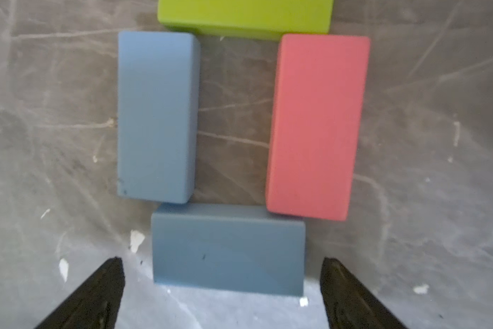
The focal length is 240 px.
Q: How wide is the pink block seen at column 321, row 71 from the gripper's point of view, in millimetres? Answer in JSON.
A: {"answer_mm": 29}
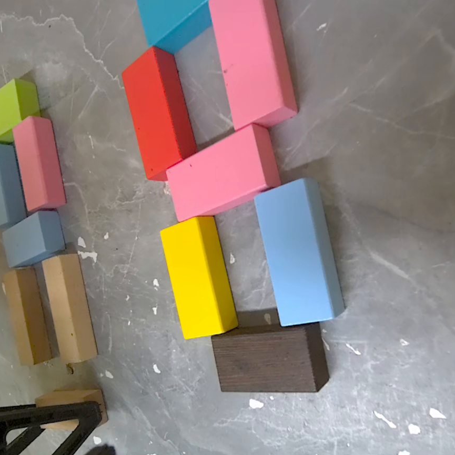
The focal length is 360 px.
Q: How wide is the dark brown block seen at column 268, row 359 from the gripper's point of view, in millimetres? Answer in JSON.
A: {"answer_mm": 31}
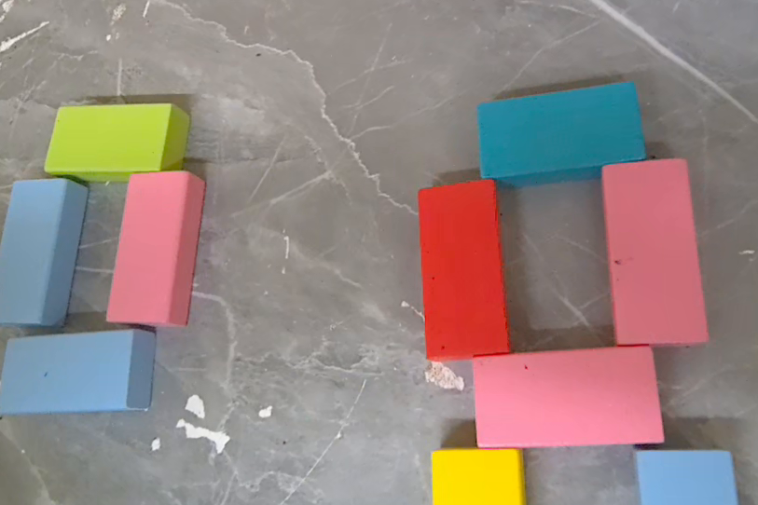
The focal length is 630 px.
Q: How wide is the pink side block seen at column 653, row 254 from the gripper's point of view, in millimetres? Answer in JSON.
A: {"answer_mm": 29}
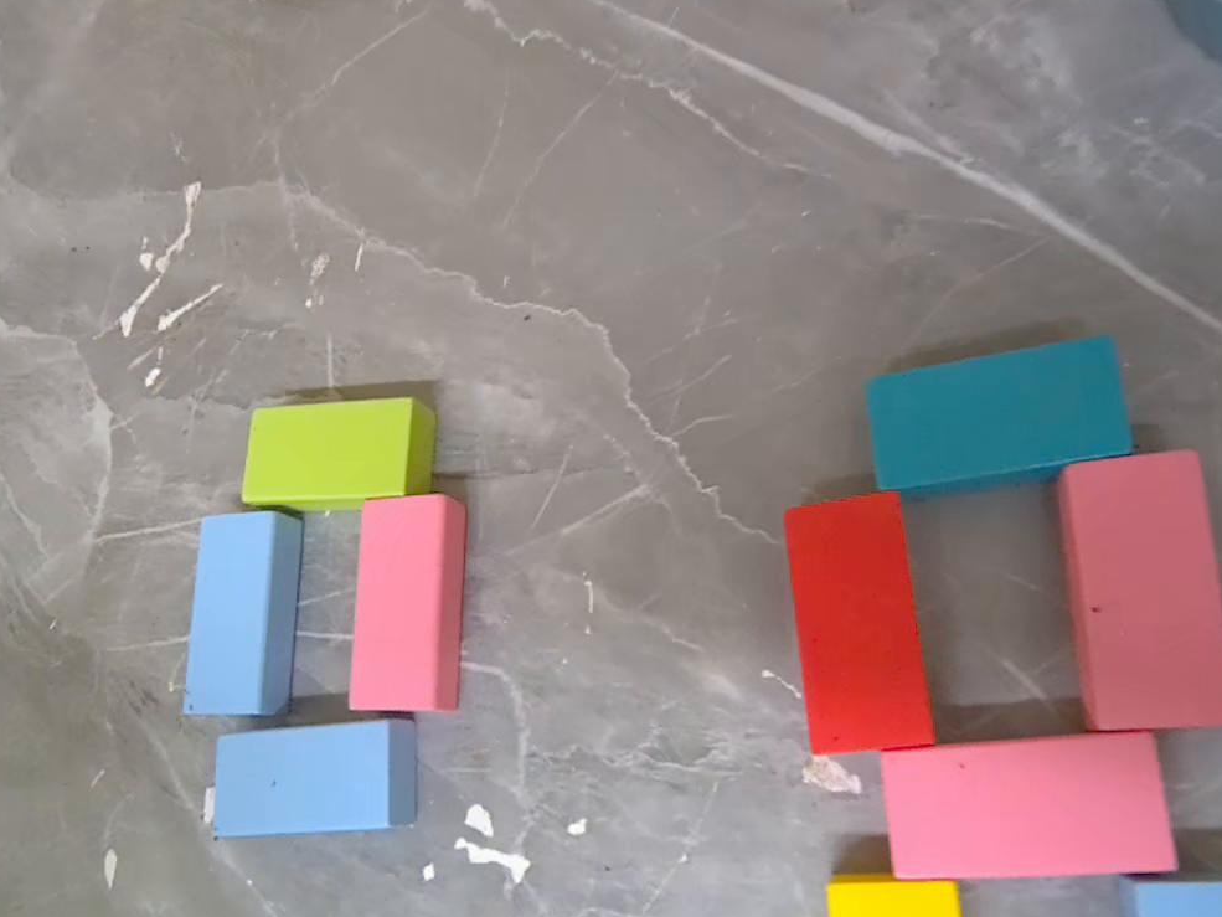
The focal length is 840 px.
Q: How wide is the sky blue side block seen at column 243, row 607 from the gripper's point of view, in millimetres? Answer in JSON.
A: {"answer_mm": 33}
